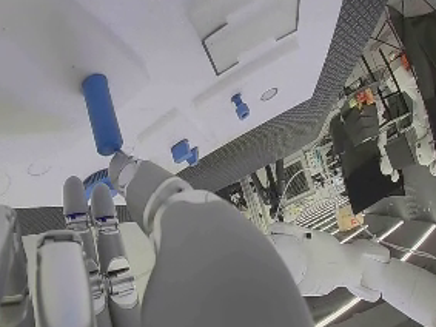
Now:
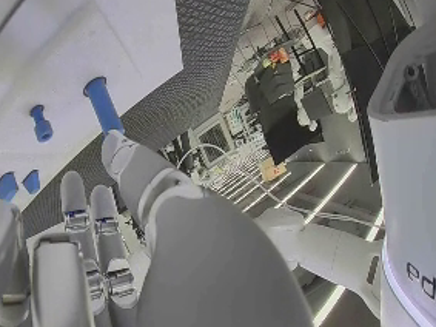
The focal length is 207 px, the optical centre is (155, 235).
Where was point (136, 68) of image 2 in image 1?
[288, 89]
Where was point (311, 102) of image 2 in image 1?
[395, 150]
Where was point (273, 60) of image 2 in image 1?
[359, 101]
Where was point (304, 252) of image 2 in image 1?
[386, 283]
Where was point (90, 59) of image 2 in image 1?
[274, 73]
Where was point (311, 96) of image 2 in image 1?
[395, 143]
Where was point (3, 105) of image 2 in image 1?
[221, 81]
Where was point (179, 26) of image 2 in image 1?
[320, 66]
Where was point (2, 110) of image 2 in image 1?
[218, 84]
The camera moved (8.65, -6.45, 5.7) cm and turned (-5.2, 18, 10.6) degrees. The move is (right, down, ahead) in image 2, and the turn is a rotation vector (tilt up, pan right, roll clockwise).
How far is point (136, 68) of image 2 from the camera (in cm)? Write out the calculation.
Match in image 1: (288, 89)
Lens distortion: too large to triangulate
Estimated depth ≈ 17.0 cm
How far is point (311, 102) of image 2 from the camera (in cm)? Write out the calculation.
Match in image 1: (395, 150)
Lens distortion: too large to triangulate
Estimated depth ≈ 161.6 cm
